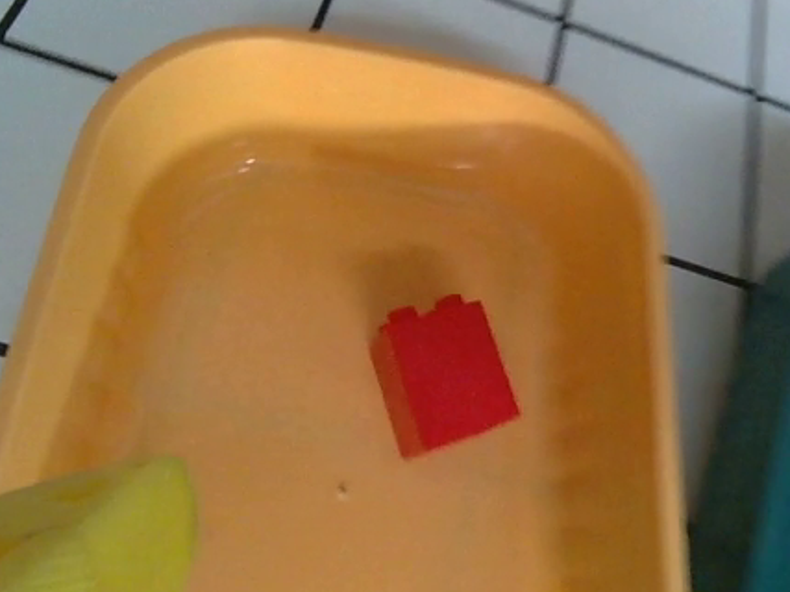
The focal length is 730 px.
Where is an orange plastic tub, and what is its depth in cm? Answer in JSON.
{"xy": [276, 187], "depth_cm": 25.5}
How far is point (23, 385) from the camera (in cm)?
15.8
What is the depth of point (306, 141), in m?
0.250
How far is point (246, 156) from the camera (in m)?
0.248
